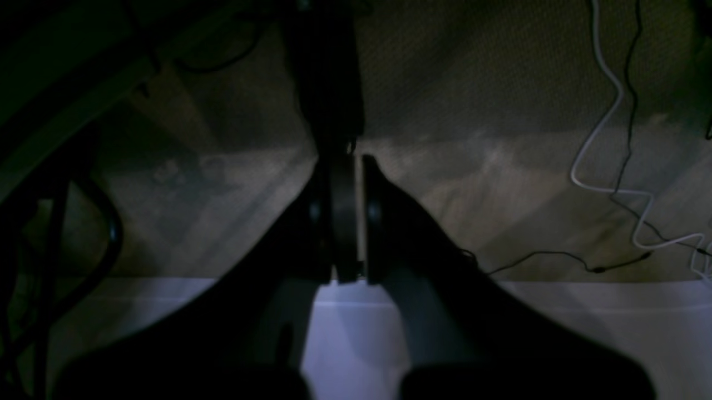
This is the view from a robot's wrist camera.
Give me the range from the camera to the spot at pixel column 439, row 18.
50.6 cm
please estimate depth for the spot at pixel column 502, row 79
57.2 cm
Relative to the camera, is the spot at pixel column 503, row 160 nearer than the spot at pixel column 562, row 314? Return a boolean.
true
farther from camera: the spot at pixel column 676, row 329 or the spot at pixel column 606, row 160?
the spot at pixel column 676, row 329
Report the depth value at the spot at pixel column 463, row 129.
65.8 cm
